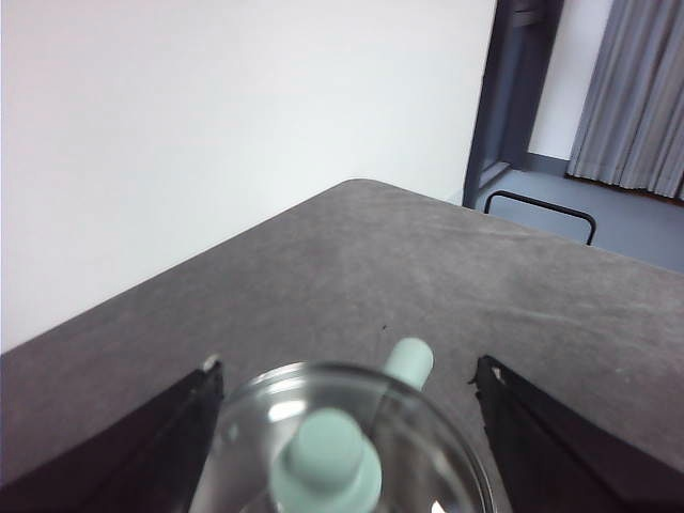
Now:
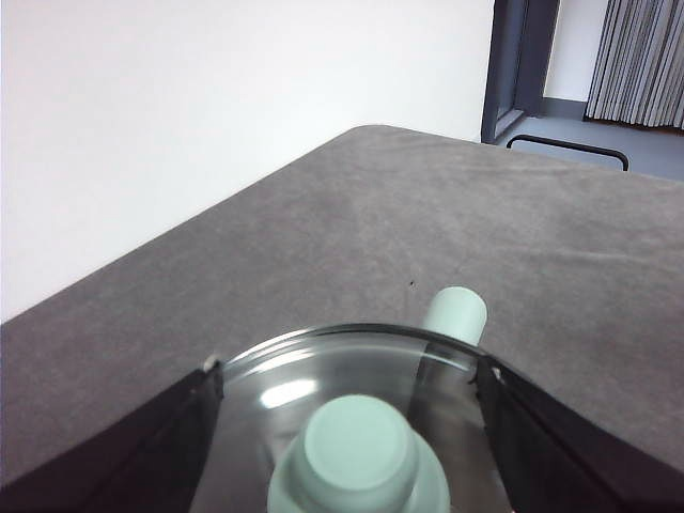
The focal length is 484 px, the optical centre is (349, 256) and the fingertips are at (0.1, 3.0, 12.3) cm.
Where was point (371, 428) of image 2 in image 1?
[340, 433]
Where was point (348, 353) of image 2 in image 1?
[329, 387]
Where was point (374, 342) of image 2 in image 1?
[347, 380]
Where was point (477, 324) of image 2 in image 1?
[424, 371]
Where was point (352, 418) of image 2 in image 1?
[330, 423]
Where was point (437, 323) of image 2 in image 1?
[395, 367]
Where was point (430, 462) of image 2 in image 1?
[371, 459]
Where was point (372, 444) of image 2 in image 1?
[340, 441]
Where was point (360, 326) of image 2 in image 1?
[338, 365]
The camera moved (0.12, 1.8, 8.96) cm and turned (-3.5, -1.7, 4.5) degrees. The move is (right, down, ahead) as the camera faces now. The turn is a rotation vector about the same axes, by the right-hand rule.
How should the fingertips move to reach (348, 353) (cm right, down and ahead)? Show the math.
Same point in image 1: (329, 387)
Lens distortion: small
With the camera's turn undone = (329, 387) rotated by (3.5, 1.7, -4.5) degrees = (353, 356)
Disparity in x = 353 - 348 = 5 px, too small to triangulate
Depth by eye: about 20.3 cm
Right of the camera = (x - centre x) * depth / focal length = (348 - 349) * 20.3 / 484 = 0.0 cm
Down from the camera = (y - centre y) * depth / focal length = (353 - 256) * 20.3 / 484 = 4.1 cm
Offset = (right, down, depth) - fingertips = (0.0, 4.1, 20.3) - (0.1, 3.0, 12.3) = (-0.1, 1.1, 8.0) cm
Would the fingertips close on that exact spot? no
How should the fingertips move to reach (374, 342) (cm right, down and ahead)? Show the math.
Same point in image 1: (347, 380)
Lens distortion: small
With the camera's turn undone = (347, 380) rotated by (3.5, 1.7, -4.5) degrees = (370, 348)
Disparity in y = 348 - 342 = 6 px, too small to triangulate
Depth by eye: about 20.3 cm
Right of the camera = (x - centre x) * depth / focal length = (374 - 349) * 20.3 / 484 = 1.0 cm
Down from the camera = (y - centre y) * depth / focal length = (342 - 256) * 20.3 / 484 = 3.6 cm
Offset = (right, down, depth) - fingertips = (1.0, 3.6, 20.3) - (0.1, 3.0, 12.3) = (0.9, 0.6, 8.0) cm
Would the fingertips close on that exact spot? no
